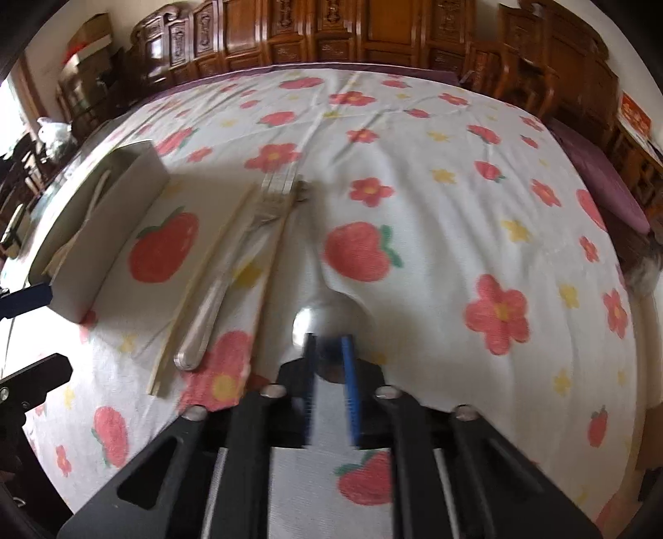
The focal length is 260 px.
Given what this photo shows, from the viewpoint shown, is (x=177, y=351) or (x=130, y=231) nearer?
(x=177, y=351)

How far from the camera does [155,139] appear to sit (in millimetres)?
317

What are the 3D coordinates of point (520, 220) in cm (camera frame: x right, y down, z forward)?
(17.3, -5.4, 18.0)

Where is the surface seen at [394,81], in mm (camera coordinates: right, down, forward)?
(119, -365, 353)

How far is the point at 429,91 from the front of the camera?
32.8 centimetres

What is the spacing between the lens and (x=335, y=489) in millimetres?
101

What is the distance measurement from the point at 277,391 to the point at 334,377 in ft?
0.164

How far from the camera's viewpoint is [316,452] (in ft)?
0.370

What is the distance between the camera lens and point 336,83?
1.134 feet

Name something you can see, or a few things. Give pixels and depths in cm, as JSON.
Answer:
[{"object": "metal spoon", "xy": [315, 324], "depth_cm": 12.4}]

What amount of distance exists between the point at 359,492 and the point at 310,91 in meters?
0.476

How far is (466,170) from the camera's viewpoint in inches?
8.38

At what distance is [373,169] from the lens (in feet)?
0.703

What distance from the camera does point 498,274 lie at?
0.156 meters

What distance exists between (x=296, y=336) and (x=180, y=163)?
0.890 feet

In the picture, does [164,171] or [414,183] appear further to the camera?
[164,171]

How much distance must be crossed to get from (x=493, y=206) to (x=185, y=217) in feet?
0.913
